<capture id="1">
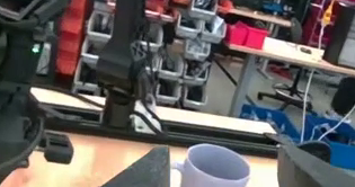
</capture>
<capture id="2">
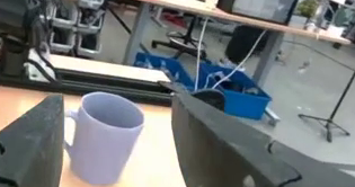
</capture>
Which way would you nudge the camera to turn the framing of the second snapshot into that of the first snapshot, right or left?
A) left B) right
A
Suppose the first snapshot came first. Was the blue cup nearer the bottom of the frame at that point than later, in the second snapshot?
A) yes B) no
A
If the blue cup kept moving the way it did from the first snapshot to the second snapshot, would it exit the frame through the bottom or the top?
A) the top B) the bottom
A
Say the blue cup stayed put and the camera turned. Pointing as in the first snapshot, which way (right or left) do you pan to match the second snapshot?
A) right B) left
A
